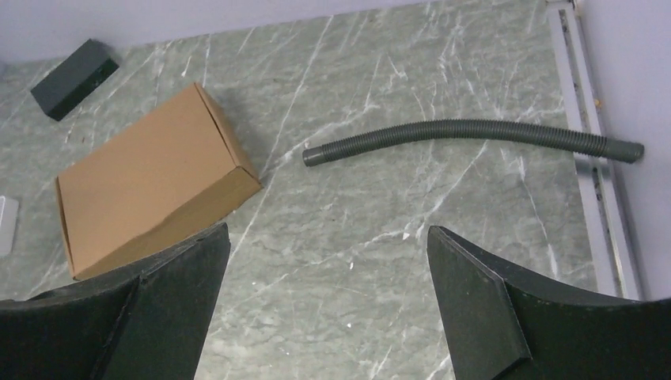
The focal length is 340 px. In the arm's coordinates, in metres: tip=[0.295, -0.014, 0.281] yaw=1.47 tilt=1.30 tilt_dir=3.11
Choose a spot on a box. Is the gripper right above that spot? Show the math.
Box: pixel (168, 176)
Going straight down, the gripper lands at: (398, 298)
Gap right in the picture ≈ -0.288 m
Gap up in the picture ≈ 0.159 m
Picture right, in the arm's axes = (cos(yaw), sin(yaw)) = (cos(1.47), sin(1.47)) = (0.101, 0.995)
Picture up, in the arm's axes = (-sin(yaw), cos(yaw)) = (-0.995, 0.101)
Move = gap right · picture right + gap up · picture up = -0.288 · (0.101, 0.995) + 0.159 · (-0.995, 0.101) = (-0.187, -0.271) m
Target = tip + move = (0.295, -0.014) + (-0.187, -0.271) = (0.108, -0.285) m
Distance to move = √((-0.187)² + (-0.271)²) = 0.329 m
Lined up (within 0.02 m)? 0.329 ≥ 0.02, so no
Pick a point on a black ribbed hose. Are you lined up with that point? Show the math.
Black ribbed hose: pixel (595, 146)
Going straight down, the gripper lands at: (398, 298)
Gap right in the picture ≈ 0.234 m
Gap up in the picture ≈ 0.156 m
Picture right, in the arm's axes = (cos(yaw), sin(yaw)) = (cos(1.47), sin(1.47)) = (0.101, 0.995)
Picture up, in the arm's axes = (-sin(yaw), cos(yaw)) = (-0.995, 0.101)
Move = gap right · picture right + gap up · picture up = 0.234 · (0.101, 0.995) + 0.156 · (-0.995, 0.101) = (-0.132, 0.249) m
Target = tip + move = (0.295, -0.014) + (-0.132, 0.249) = (0.163, 0.235) m
Distance to move = √((-0.132)² + 0.249²) = 0.282 m
Lined up (within 0.02 m)? 0.282 ≥ 0.02, so no
